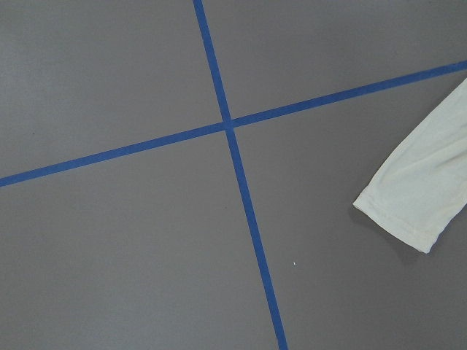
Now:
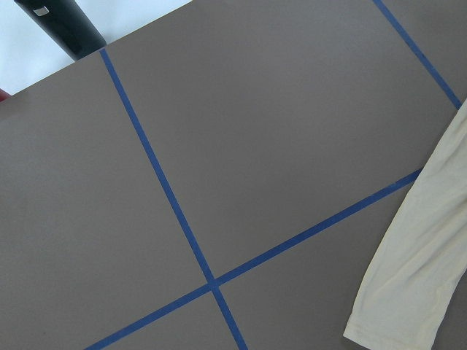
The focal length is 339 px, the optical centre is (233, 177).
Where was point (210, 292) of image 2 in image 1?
[223, 132]
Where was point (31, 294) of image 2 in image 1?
[24, 90]
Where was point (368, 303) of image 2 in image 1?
[388, 179]
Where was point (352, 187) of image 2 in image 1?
[409, 55]
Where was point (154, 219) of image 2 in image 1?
[177, 39]
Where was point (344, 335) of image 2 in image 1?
[355, 203]
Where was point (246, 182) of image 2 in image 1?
[292, 22]
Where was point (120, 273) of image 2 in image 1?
[128, 90]
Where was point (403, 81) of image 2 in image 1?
out of view
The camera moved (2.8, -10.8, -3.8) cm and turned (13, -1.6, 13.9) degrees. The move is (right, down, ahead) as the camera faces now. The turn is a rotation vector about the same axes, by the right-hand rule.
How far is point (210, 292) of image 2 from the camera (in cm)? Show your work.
In image 1: (223, 132)
Lens distortion: small
With the camera's turn undone = (223, 132) rotated by (-13, 1.6, -13.9) degrees = (231, 211)
Shift in y = 211 - 292 = -81 px
Pixels from centre = 211 - 177 = 34 px
Depth = (focal length * move down - pixels from centre * move ahead) / shift = (339 * (-10.8) - 34 * (-3.8)) / (-81) = (-3661.2 - (-129.2)) / (-81) = -3532 / (-81) = 43.6 cm
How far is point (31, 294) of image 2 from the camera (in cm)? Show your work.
In image 1: (24, 90)
Lens distortion: small
With the camera's turn undone = (24, 90) rotated by (-13, 1.6, -13.9) degrees = (35, 218)
Shift in y = 218 - 294 = -76 px
Pixels from centre = 218 - 177 = 41 px
Depth = (focal length * move down - pixels from centre * move ahead) / shift = (339 * (-10.8) - 41 * (-3.8)) / (-76) = (-3661.2 - (-155.8)) / (-76) = -3505.4 / (-76) = 46.1 cm
